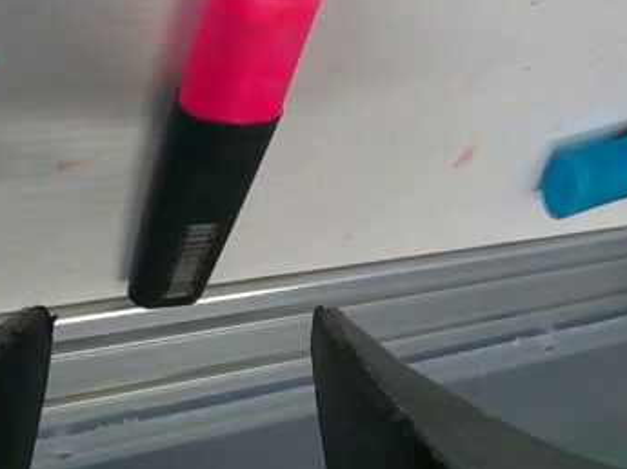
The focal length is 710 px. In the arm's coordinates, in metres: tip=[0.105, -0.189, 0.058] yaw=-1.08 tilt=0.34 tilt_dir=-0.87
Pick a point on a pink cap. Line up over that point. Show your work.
Pink cap: at (260, 8)
Spot straight below the gripper: (122, 154)
Offset right in the picture ≈ 0.029 m
Offset up in the picture ≈ 0.046 m
Picture right, in the arm's axes = (cos(yaw), sin(yaw)) = (cos(-1.08), sin(-1.08)) = (0.471, -0.882)
Picture up, in the arm's axes = (-sin(yaw), cos(yaw)) = (0.882, 0.471)
Move = offset right × picture right + offset up × picture up = 0.029 × (0.471, -0.882) + 0.046 × (0.882, 0.471) = (0.054, -0.004) m
Goal = tip + move = (0.105, -0.189) + (0.054, -0.004) = (0.159, -0.193) m
Length of the move = √(0.054² + (-0.004)²) = 0.054 m
Lined up to begin with (within 0.02 m)? 0.054 ≥ 0.02, so no
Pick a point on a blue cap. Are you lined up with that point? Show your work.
Blue cap: at (600, 171)
Spot straight below the gripper: (122, 154)
Offset right in the picture ≈ 0.164 m
Offset up in the picture ≈ -0.042 m
Picture right, in the arm's axes = (cos(yaw), sin(yaw)) = (cos(-1.08), sin(-1.08)) = (0.471, -0.882)
Picture up, in the arm's axes = (-sin(yaw), cos(yaw)) = (0.882, 0.471)
Move = offset right × picture right + offset up × picture up = 0.164 × (0.471, -0.882) + (-0.042) × (0.882, 0.471) = (0.040, -0.164) m
Goal = tip + move = (0.105, -0.189) + (0.040, -0.164) = (0.145, -0.353) m
Length of the move = √(0.040² + (-0.164)²) = 0.169 m
Lined up (within 0.02 m)? 0.169 ≥ 0.02, so no
